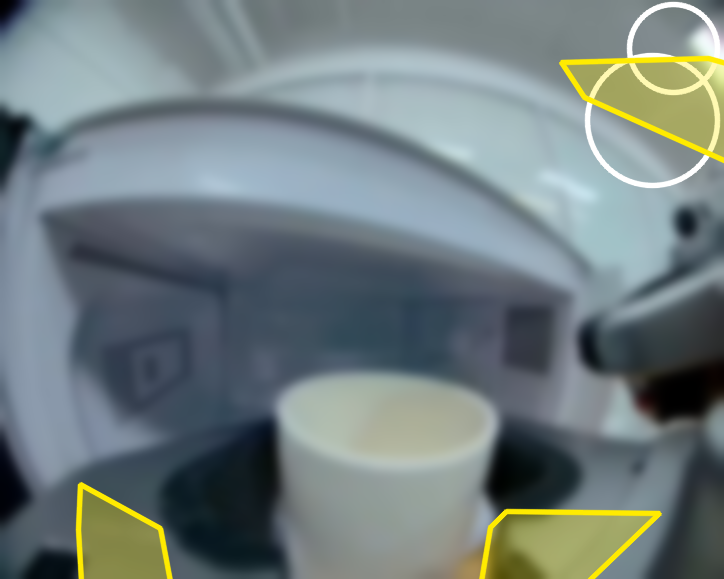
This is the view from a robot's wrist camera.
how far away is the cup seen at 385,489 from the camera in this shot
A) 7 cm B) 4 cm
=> B
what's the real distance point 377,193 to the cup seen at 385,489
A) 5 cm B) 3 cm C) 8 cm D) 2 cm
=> C
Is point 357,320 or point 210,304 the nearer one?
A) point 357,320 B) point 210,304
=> B
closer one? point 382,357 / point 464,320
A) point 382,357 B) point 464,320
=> B
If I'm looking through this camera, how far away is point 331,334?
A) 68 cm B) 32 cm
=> B
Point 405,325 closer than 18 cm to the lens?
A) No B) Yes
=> A
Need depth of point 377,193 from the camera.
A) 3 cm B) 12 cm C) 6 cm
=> C
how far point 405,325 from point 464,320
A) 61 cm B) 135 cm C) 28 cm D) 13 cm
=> D
